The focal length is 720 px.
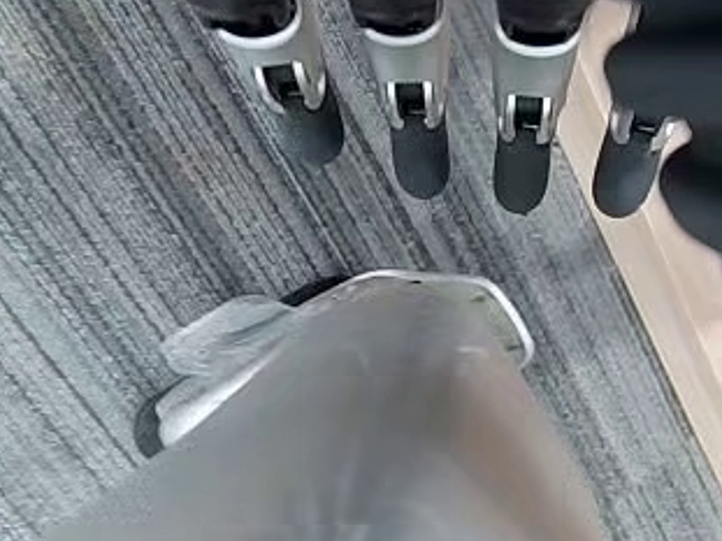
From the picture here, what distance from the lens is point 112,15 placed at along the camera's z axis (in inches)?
19.12

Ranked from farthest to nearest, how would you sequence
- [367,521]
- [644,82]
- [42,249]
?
1. [42,249]
2. [367,521]
3. [644,82]

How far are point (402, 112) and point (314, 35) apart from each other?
27mm

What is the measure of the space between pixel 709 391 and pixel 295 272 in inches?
13.87

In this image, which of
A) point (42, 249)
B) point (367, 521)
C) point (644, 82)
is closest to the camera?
point (644, 82)

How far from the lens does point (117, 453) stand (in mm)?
478

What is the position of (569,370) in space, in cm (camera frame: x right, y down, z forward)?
(17.3, 8.2, 57.9)

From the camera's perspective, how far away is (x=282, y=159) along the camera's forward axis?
1.682ft

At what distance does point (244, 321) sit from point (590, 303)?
0.28 meters

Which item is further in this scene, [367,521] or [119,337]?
[119,337]

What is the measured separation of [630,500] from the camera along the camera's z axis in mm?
594

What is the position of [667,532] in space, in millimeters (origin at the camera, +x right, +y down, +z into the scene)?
(279, 238, 606)

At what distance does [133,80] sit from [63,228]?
0.10 metres

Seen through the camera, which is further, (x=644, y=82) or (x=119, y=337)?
(x=119, y=337)

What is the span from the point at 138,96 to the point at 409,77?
364 mm

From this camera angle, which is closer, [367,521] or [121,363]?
[367,521]

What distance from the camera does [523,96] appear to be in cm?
15.1

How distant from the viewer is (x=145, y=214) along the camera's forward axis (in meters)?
0.49

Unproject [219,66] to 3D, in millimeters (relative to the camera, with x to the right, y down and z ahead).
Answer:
(-85, -125, 500)

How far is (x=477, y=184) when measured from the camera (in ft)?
1.83

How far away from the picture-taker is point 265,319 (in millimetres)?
499

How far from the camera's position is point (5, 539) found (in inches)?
18.04

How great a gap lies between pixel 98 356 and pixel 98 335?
0.043 feet
